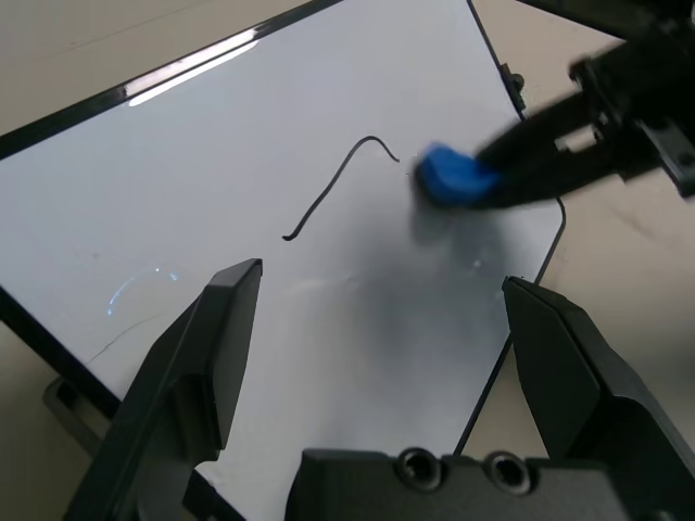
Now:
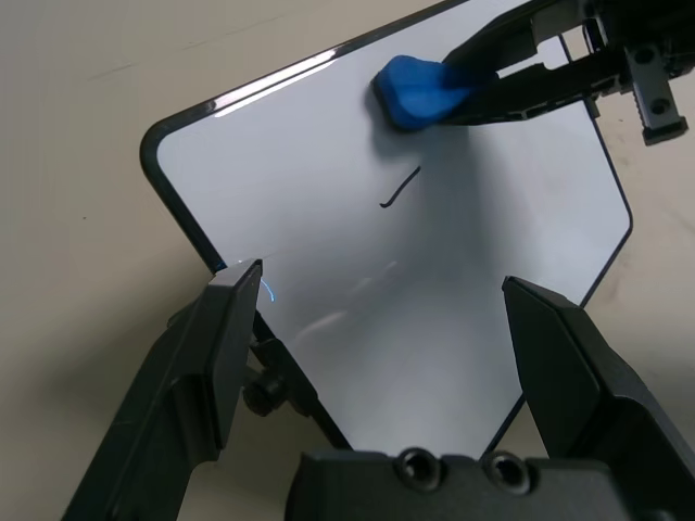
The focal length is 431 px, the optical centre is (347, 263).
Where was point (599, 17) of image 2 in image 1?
moved
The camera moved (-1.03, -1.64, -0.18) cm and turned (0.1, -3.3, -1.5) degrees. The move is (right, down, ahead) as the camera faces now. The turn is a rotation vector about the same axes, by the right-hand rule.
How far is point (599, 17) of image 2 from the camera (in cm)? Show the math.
Match in image 1: it moved, so can't triangulate
Depth ≈ 16.7 cm
